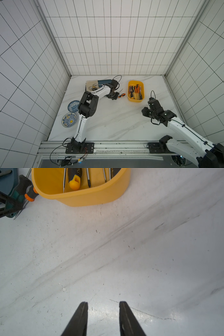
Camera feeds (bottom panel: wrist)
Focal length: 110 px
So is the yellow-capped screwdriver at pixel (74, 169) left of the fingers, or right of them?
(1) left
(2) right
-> 1
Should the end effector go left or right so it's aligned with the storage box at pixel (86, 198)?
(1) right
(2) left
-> 2
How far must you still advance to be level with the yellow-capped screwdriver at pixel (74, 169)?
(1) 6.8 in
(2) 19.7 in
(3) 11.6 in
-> 1
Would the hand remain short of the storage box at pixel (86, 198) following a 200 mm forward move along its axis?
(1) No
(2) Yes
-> 1
